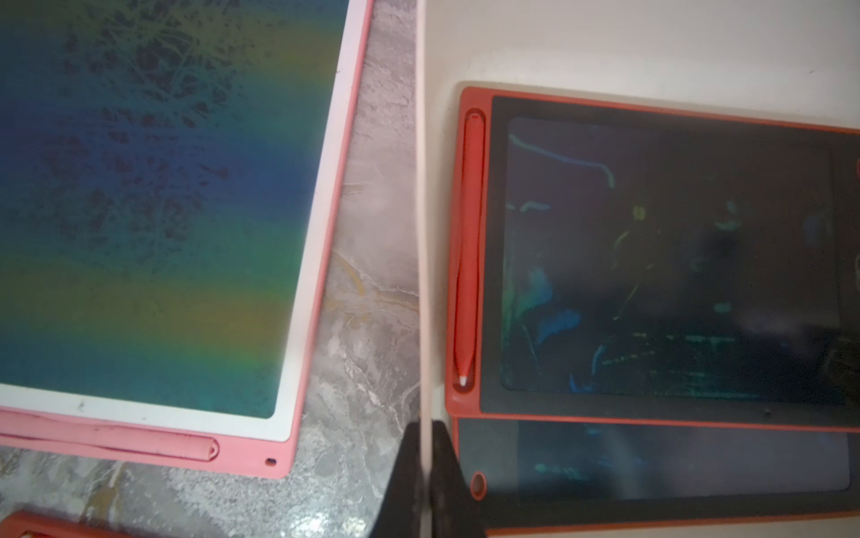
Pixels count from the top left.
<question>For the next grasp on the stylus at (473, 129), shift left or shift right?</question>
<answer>Right.</answer>
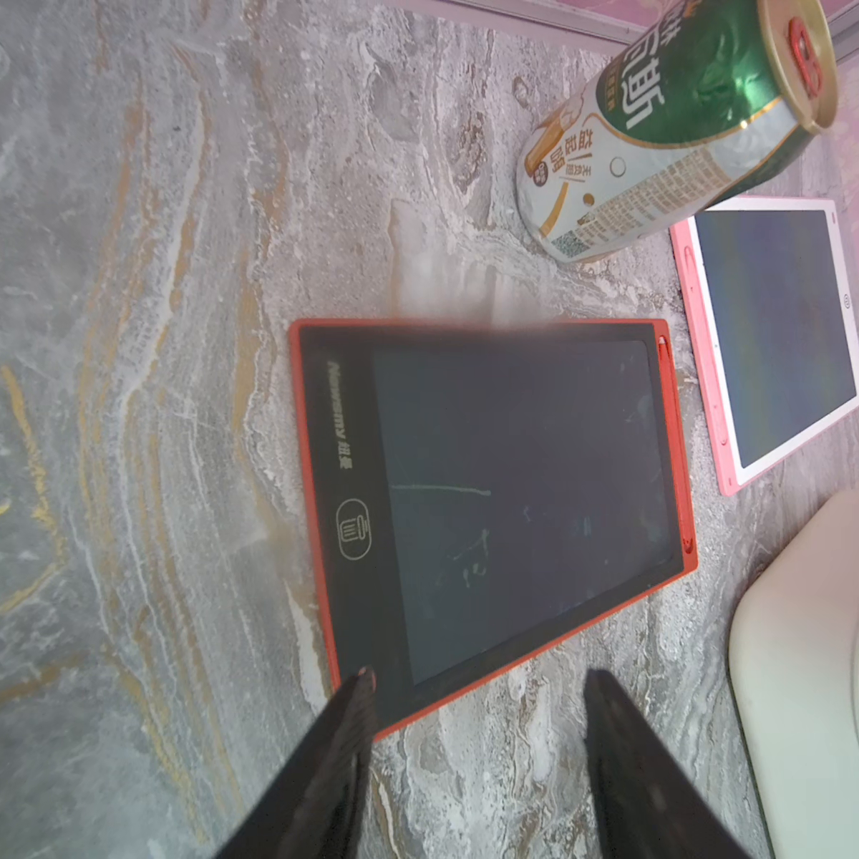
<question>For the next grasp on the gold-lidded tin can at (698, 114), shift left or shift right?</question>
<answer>Right.</answer>
